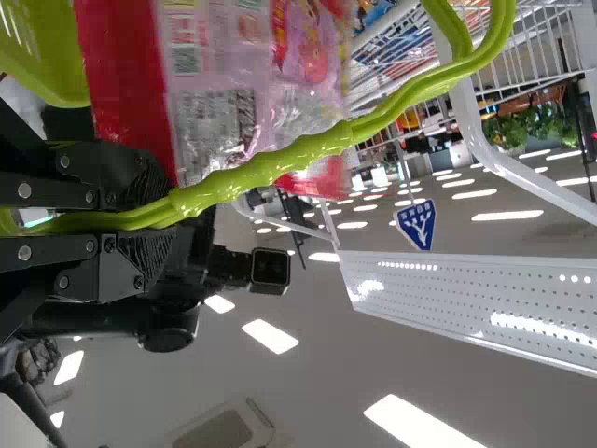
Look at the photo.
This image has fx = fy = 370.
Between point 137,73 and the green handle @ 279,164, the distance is 10 centimetres.
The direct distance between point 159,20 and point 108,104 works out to 5 centimetres.
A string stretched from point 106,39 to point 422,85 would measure 16 centimetres.
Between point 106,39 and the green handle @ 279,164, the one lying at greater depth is point 106,39.
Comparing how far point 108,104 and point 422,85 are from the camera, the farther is point 108,104.
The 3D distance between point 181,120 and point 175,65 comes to 3 centimetres.
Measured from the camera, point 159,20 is 19 centimetres away.
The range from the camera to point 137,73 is 19 centimetres.
